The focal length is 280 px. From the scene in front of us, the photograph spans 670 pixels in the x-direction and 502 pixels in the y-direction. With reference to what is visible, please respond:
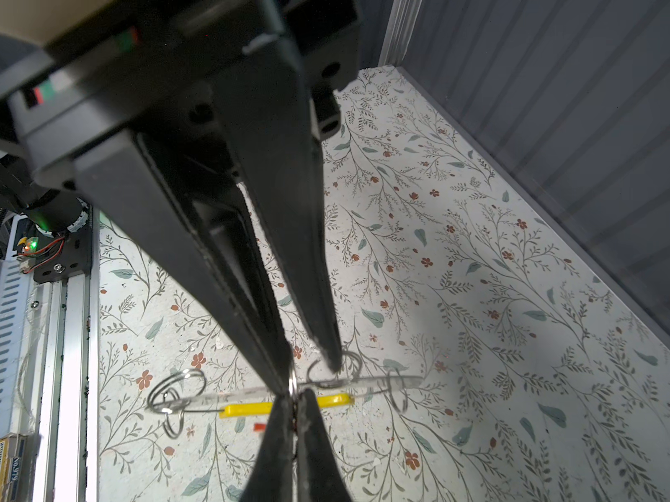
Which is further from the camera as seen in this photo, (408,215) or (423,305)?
(408,215)

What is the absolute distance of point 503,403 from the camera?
37.2 cm

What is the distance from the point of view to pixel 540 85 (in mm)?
524

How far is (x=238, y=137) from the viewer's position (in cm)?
6.1

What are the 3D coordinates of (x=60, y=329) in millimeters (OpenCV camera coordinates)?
(-357, 96, 322)

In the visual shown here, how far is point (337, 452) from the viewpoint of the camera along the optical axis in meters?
0.315

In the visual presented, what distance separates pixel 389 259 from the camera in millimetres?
450

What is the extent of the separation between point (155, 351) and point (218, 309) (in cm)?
33.5

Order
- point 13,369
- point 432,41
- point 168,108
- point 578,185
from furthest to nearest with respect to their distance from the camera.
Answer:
point 432,41 > point 578,185 > point 13,369 > point 168,108

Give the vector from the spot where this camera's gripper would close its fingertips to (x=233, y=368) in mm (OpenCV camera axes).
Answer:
(-113, 87, 242)

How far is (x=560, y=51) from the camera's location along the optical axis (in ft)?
1.602

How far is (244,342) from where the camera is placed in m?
0.079

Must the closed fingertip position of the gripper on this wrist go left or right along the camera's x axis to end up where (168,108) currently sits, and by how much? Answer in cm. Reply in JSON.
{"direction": "left", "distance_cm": 2.5}

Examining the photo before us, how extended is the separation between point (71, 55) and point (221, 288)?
64mm

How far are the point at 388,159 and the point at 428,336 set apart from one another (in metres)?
0.323

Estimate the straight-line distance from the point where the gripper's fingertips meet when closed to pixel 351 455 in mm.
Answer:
274

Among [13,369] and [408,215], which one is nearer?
[13,369]

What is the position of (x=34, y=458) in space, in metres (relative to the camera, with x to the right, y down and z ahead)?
(-0.316, 0.206, 0.259)

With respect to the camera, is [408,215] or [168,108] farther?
[408,215]

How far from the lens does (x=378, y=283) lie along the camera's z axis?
42.6 centimetres

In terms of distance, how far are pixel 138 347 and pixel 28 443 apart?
0.427 feet

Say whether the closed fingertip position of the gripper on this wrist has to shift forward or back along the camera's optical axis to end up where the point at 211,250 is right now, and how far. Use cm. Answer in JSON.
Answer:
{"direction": "back", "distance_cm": 2.2}

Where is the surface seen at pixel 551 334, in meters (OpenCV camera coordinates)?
(0.288, 0.106, 0.428)

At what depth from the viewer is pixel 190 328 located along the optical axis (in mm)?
349

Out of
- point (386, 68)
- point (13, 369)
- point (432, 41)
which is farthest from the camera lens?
point (386, 68)

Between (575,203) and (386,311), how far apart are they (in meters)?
0.388

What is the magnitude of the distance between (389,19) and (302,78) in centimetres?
83.5
